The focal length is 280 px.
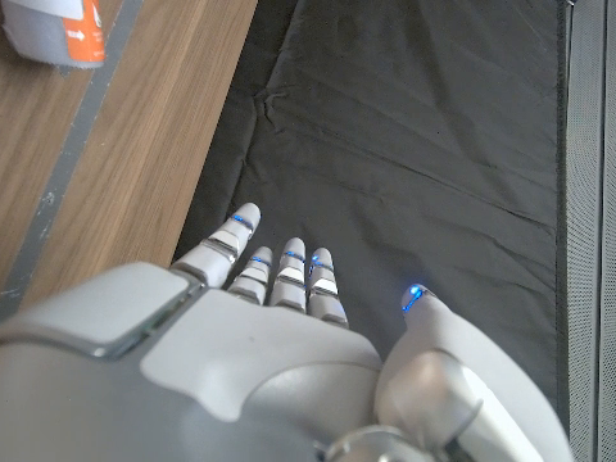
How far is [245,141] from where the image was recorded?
55.8cm

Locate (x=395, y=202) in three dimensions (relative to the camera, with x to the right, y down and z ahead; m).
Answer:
(0.189, -0.057, 0.586)

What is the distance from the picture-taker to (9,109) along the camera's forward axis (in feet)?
0.602

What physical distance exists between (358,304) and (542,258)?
481 mm

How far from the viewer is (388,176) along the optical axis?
598mm

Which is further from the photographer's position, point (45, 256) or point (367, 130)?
point (367, 130)

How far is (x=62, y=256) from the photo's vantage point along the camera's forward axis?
0.250m

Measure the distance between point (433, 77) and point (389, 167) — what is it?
0.904 feet

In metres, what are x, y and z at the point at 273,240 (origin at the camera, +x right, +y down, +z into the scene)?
(-0.058, 0.016, 0.526)

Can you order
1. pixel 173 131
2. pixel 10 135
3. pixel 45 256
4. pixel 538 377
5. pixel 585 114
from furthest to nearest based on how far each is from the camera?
pixel 585 114
pixel 538 377
pixel 173 131
pixel 45 256
pixel 10 135

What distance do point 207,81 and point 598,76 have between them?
1.996 meters

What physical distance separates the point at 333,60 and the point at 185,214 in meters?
0.443

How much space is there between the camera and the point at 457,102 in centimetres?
68.0

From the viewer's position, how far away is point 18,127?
0.625ft

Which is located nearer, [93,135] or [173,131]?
[93,135]

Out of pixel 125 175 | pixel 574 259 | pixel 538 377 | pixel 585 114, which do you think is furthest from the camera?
pixel 585 114

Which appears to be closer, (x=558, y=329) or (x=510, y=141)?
(x=558, y=329)

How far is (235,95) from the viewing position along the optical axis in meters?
0.570

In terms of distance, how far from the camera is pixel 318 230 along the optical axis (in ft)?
1.786

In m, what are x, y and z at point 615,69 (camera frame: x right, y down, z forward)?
(1.553, -0.754, 1.271)

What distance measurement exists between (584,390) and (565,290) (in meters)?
0.846

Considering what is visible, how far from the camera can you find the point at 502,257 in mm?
599

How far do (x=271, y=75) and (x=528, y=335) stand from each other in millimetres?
753
